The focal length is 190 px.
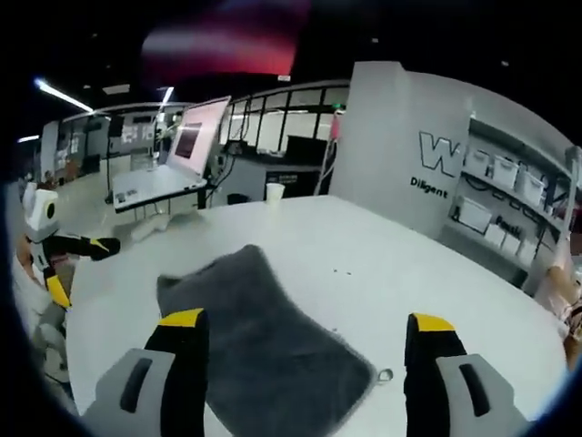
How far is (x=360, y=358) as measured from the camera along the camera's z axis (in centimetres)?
23.0

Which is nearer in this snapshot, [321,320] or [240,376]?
[240,376]

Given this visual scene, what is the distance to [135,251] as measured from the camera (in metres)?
0.343

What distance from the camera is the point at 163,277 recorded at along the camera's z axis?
0.303 meters

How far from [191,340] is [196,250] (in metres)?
0.405

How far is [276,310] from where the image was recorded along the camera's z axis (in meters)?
0.301

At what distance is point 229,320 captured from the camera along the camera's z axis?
257 mm

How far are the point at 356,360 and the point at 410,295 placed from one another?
0.251 m

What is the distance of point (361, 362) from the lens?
0.724 ft

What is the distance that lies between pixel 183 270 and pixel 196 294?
3.55 inches

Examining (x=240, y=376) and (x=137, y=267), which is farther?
(x=137, y=267)

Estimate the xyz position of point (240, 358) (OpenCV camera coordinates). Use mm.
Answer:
(-76, 180, 204)

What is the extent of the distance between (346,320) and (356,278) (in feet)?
0.477

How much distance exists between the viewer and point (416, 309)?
343 mm

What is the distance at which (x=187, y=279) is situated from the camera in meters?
0.317

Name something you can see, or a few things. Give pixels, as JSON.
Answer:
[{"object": "towel", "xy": [264, 337]}]

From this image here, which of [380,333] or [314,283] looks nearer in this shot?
[380,333]

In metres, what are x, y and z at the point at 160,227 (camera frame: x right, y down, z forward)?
(-0.409, 0.010, 0.468)
